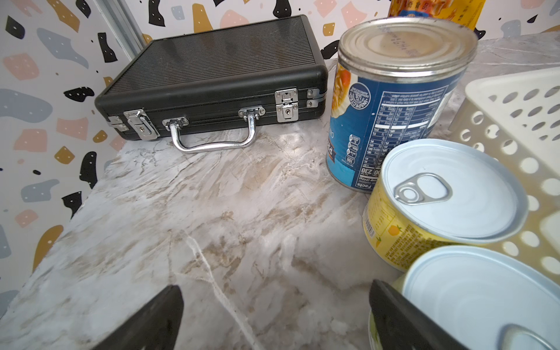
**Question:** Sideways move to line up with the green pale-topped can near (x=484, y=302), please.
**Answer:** Close to 9.3 centimetres right.

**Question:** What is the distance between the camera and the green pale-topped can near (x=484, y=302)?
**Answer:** 8.7 centimetres from the camera.

